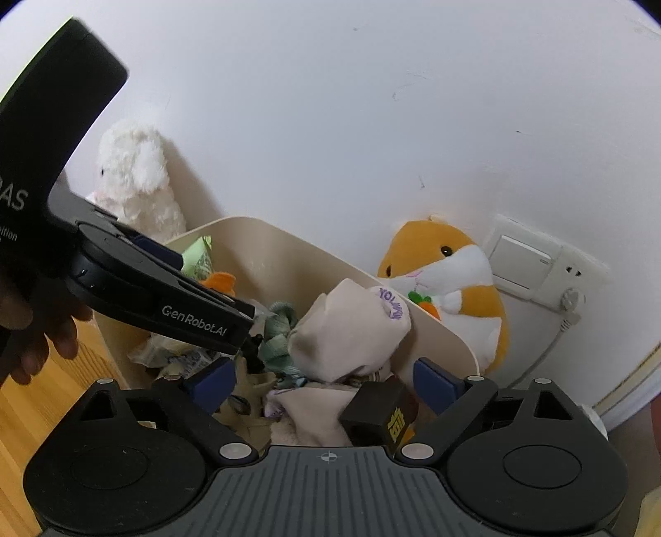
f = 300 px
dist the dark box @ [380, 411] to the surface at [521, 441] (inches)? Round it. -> 5 inches
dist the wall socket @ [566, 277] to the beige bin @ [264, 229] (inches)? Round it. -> 13 inches
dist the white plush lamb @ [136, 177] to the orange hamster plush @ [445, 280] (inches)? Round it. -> 13 inches
